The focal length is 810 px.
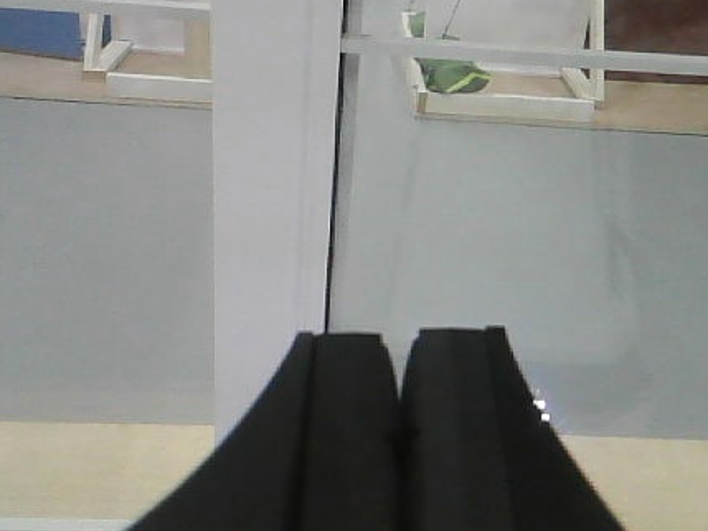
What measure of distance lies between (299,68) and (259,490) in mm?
437

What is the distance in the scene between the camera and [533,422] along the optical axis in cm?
9.6

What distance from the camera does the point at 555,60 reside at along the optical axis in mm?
501

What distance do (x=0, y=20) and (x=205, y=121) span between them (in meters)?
0.134

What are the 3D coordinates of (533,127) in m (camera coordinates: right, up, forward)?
(0.118, 0.090, 0.526)

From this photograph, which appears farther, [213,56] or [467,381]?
[213,56]

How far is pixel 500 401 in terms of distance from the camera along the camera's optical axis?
0.098 metres

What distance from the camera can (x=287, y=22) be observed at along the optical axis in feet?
1.578

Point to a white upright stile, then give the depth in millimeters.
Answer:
[276,150], 523 millimeters

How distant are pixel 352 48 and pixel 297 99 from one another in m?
0.047

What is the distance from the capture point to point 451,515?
80 millimetres

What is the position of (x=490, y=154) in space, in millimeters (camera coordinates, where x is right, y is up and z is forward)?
(91, 74, 537)

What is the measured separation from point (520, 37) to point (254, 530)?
0.464 metres

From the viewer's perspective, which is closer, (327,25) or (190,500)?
(190,500)

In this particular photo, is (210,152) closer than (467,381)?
No

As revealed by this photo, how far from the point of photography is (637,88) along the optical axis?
51.1 cm

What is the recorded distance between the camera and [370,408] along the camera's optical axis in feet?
0.321

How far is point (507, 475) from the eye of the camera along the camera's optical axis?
0.280 ft
